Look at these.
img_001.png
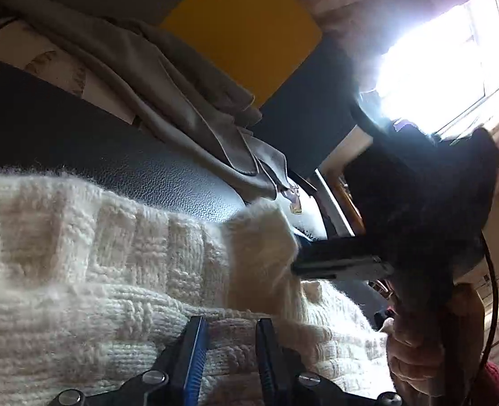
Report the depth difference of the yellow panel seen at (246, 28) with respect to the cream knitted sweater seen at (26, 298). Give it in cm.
58.5 cm

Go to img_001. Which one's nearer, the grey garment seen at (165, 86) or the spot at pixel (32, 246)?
the spot at pixel (32, 246)

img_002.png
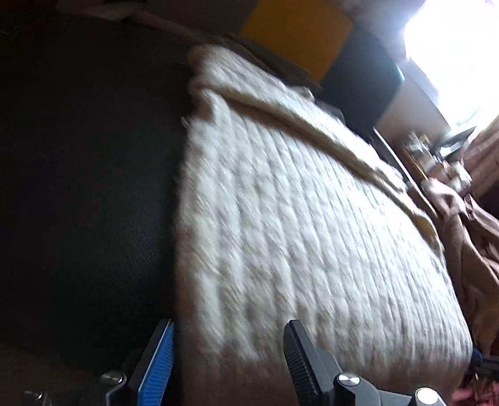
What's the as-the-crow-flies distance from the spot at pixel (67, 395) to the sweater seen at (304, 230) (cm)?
16.1 cm

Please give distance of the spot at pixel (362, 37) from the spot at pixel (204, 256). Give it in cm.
126.5 cm

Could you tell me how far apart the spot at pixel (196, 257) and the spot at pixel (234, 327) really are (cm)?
3.6 cm

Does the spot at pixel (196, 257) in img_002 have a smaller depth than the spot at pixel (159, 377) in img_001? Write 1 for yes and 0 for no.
0

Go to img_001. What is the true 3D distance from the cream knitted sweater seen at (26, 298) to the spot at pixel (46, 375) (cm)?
2.9 cm

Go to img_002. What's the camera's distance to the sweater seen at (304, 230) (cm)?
18.1 cm

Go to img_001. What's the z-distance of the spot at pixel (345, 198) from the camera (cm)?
135.1 cm

